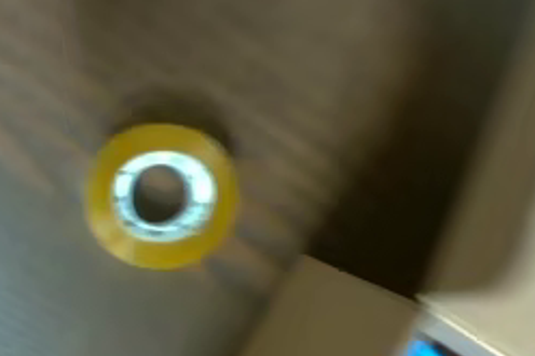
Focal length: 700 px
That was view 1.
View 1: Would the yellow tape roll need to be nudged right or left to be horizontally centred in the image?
right
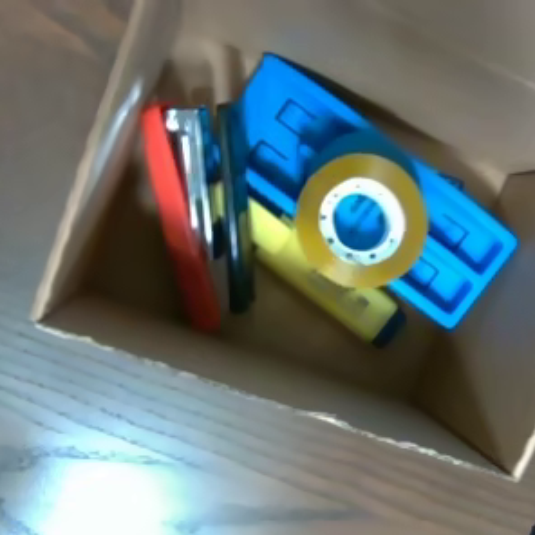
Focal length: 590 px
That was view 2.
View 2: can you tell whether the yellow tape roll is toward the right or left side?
right
